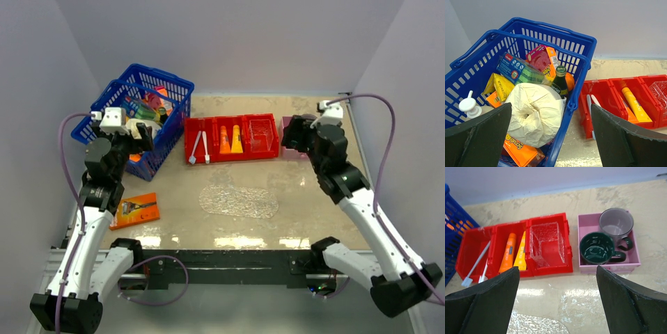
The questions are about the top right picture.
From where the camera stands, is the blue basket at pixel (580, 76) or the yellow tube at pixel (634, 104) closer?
blue basket
